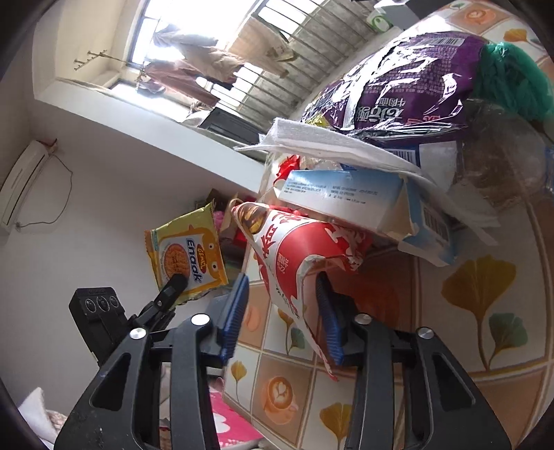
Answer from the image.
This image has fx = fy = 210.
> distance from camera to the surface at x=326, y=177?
Roughly 13.8cm from the viewpoint.
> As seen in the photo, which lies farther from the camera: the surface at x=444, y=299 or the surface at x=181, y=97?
I'd go with the surface at x=181, y=97.
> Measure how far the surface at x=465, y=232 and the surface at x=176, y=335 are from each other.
16.9cm
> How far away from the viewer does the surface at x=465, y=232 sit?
10.2cm.
